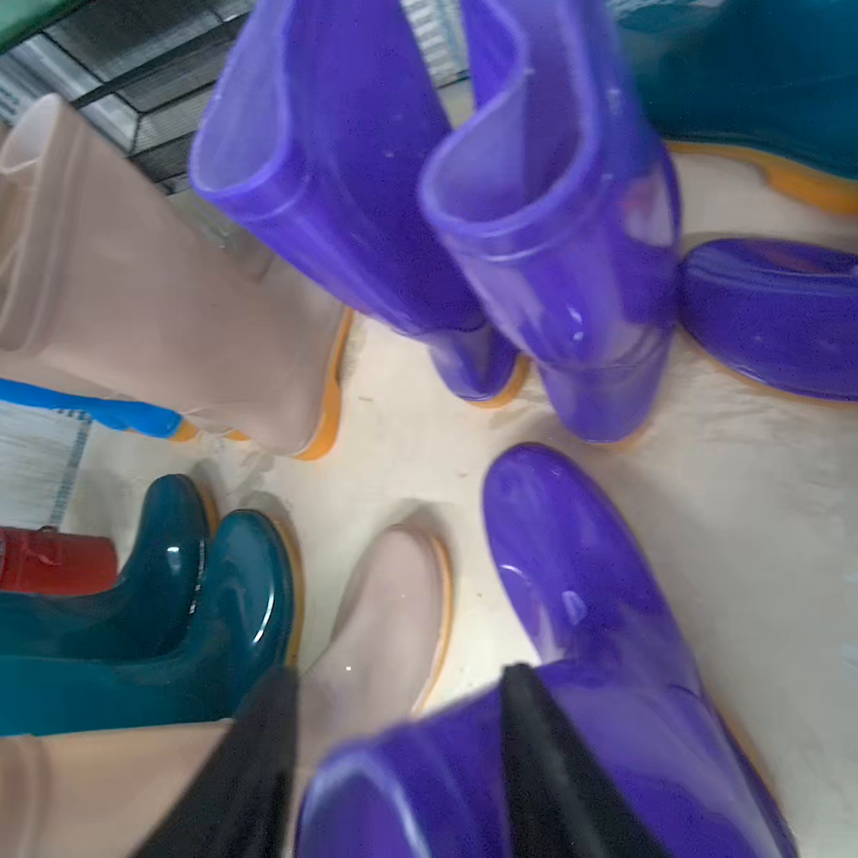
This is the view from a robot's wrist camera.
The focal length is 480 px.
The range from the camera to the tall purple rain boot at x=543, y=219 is 10.7 centimeters.
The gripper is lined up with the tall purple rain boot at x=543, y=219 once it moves 3.1 centimeters right and 7.8 centimeters up.
